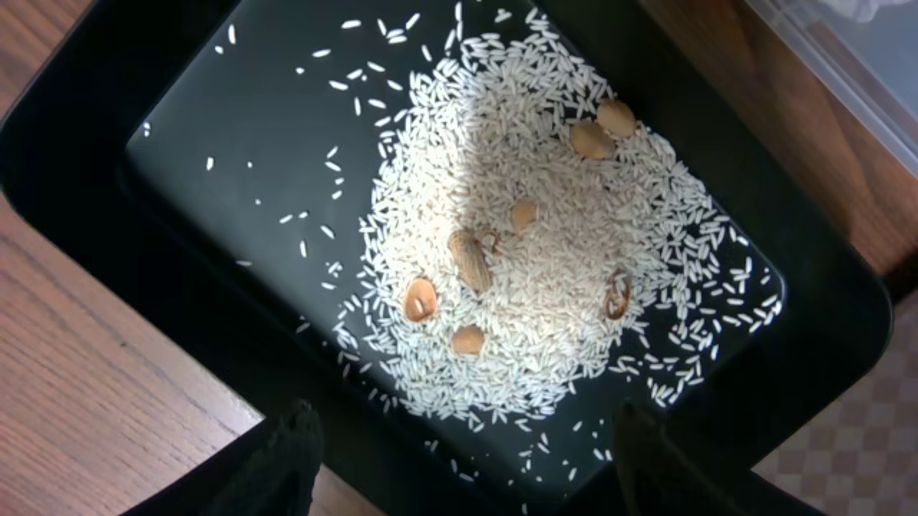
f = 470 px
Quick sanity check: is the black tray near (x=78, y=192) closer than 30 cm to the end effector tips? Yes.
